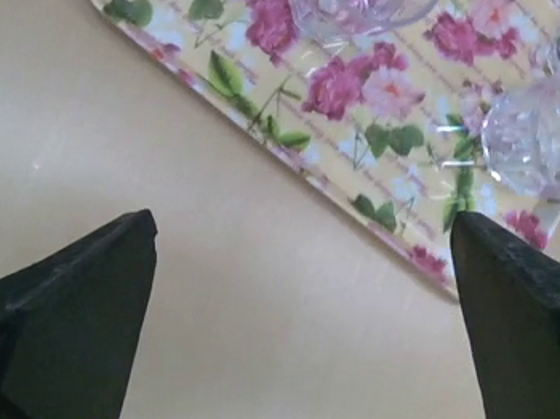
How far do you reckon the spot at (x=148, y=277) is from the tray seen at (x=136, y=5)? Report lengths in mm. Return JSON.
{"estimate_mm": 200}

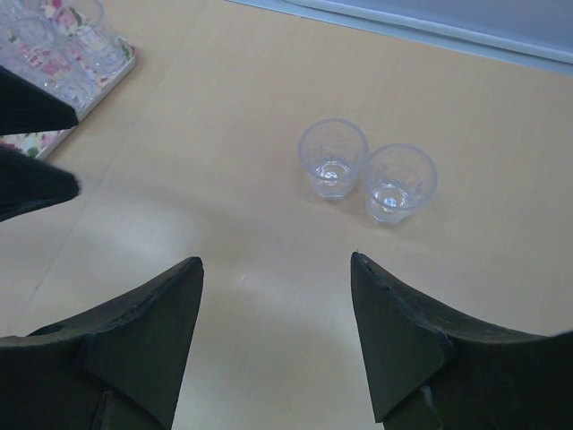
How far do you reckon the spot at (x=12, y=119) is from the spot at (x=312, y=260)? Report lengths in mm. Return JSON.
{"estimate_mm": 268}

